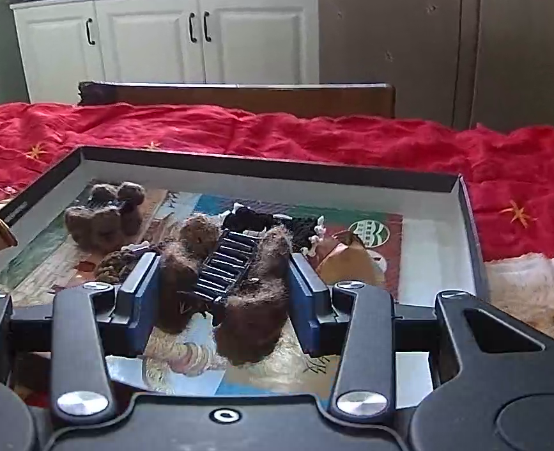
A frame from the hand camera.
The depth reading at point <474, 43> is 114.1 cm.
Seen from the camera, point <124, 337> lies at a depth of 9.4 cm.
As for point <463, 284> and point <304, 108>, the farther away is point <304, 108>.
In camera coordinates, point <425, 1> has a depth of 111.0 cm.
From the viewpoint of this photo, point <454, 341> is 7.7 cm away.
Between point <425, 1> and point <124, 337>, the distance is 125.4 cm.
